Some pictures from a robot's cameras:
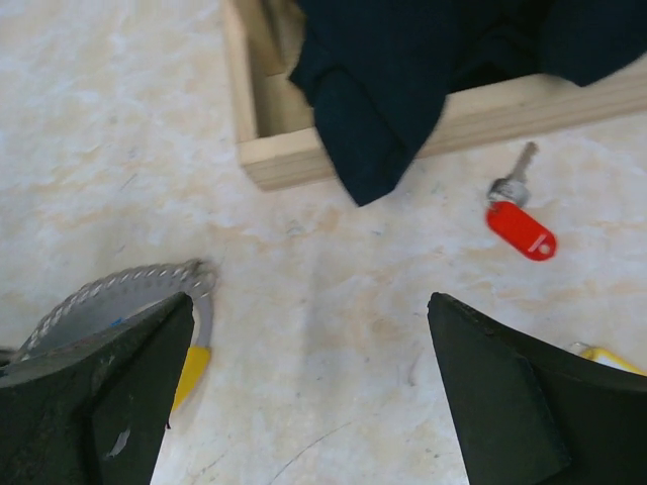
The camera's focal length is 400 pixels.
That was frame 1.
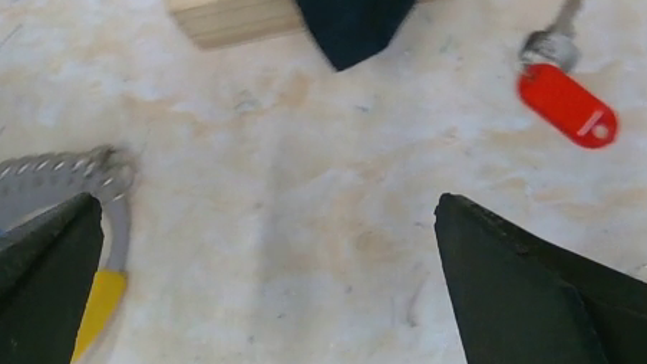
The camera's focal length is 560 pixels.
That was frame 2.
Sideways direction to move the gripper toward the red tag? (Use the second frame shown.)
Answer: Right
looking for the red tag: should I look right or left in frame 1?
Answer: Right
